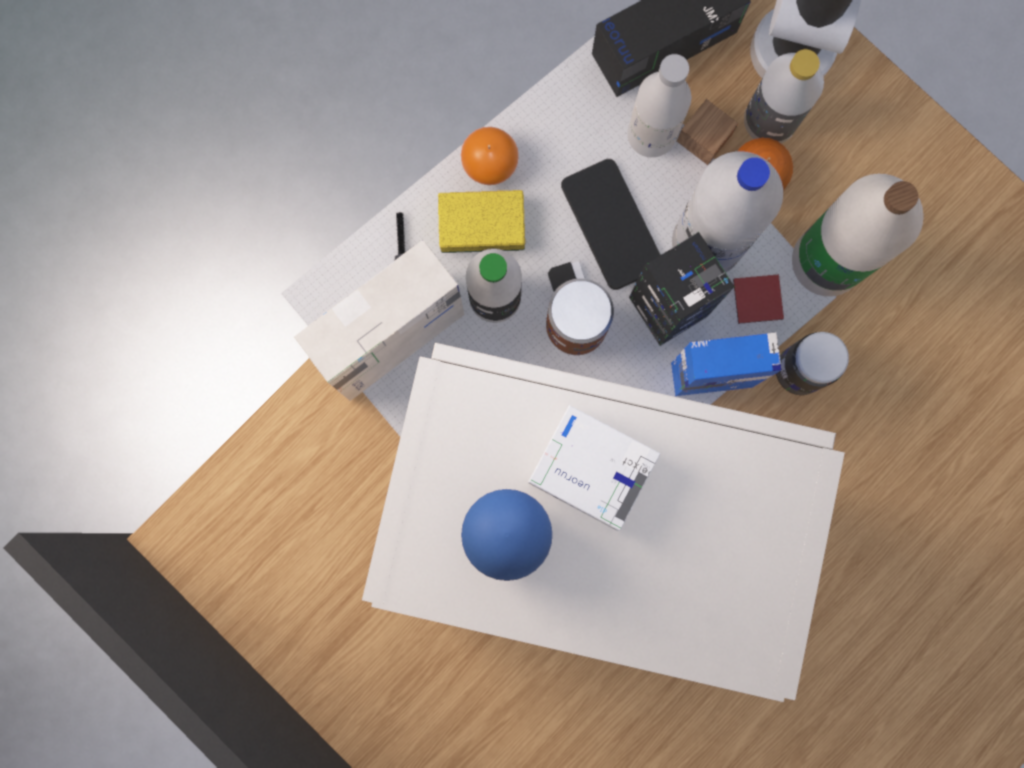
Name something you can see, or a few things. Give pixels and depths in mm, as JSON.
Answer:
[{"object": "jar", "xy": [812, 363], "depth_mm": 1475}, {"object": "plug", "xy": [564, 274], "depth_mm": 1599}]

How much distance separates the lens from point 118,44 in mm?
2495

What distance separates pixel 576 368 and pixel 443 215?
24.2cm

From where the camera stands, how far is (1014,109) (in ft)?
8.143

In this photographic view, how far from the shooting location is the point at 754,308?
5.243 ft

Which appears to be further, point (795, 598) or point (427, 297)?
point (427, 297)

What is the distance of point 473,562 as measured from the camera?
1.049 meters

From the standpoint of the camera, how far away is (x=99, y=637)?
4.057ft

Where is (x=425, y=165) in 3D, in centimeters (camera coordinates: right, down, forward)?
(-16.1, -40.5, 246.9)

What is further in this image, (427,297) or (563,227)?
(563,227)

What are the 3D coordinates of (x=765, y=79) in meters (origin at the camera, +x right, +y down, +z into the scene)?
(0.285, -0.342, 1.496)

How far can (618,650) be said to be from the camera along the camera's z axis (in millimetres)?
1091

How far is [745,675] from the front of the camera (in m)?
1.089

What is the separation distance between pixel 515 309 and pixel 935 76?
130.1 centimetres

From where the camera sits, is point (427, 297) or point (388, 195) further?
point (388, 195)

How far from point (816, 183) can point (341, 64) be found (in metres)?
1.164

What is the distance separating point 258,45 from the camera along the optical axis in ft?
8.186

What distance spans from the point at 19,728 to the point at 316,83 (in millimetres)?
1283
